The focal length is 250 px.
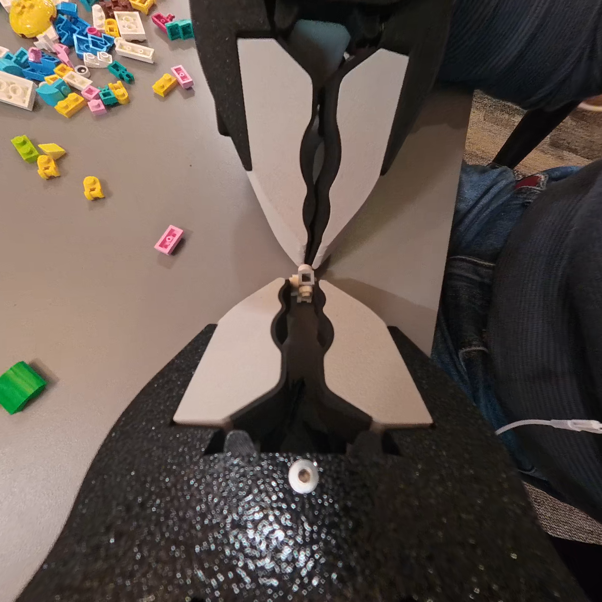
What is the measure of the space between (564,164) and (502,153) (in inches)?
51.20

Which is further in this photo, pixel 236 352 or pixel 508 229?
pixel 508 229

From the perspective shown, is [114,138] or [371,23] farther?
[114,138]

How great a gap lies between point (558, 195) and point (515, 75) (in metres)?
0.099

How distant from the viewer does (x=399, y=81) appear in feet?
0.320

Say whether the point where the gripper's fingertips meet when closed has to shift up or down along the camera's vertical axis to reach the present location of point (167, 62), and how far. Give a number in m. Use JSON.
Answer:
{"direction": "up", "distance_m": 0.161}

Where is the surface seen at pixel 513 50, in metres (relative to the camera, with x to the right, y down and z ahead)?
(0.144, -0.170, 0.172)

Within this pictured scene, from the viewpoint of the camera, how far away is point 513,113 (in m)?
1.284

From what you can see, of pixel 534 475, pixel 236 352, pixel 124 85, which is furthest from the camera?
pixel 534 475

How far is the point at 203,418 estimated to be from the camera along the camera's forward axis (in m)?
0.064

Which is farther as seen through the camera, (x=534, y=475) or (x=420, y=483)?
(x=534, y=475)

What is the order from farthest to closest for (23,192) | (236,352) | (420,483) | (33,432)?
(23,192) > (33,432) > (236,352) > (420,483)

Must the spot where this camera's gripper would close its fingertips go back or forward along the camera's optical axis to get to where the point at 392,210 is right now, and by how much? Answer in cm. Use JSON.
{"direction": "forward", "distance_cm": 2.7}

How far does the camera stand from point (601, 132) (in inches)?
52.40

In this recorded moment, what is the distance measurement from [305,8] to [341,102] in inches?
1.21

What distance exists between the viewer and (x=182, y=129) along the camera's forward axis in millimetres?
167

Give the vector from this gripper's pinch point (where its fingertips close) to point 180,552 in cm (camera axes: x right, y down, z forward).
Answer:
(-1.9, 4.9, -10.4)

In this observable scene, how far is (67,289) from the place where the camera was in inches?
5.17

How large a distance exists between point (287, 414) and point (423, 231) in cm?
14.3

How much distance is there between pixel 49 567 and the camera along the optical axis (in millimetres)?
42

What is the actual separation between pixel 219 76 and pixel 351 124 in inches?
2.05

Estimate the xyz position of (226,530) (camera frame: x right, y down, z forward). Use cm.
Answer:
(-1.3, 3.9, 4.3)

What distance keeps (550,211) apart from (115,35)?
13.74 inches

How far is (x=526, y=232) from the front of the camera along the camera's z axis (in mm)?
213

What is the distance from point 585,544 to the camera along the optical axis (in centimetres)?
17.1

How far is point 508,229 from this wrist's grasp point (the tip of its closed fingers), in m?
0.247

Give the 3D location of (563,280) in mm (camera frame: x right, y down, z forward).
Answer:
(176, -14, 169)
